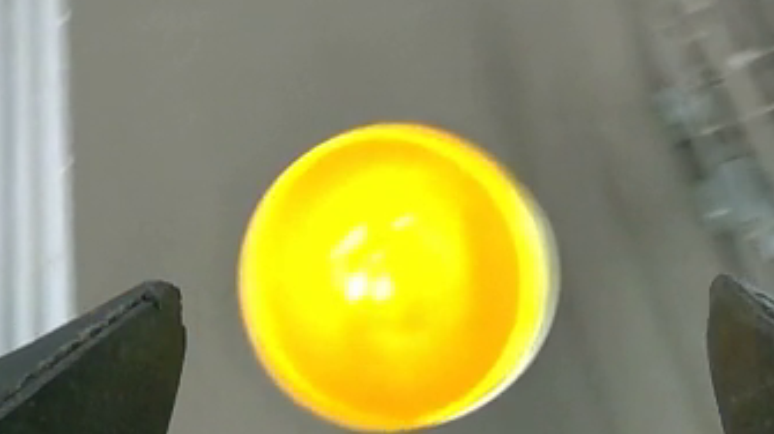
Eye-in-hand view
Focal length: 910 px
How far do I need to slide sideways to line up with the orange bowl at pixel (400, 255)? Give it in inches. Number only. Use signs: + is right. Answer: -0.6
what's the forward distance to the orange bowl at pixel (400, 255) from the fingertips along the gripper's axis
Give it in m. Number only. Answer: 0.129
